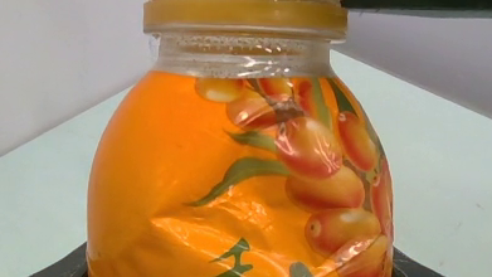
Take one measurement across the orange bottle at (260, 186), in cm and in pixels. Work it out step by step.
True size ≈ 6.2 cm
Edge pixels: (89, 186), (389, 186)
Size in pixels = 389 − 89 = 300 px
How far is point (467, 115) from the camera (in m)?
0.707
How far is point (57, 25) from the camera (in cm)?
66.9
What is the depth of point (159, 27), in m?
0.099
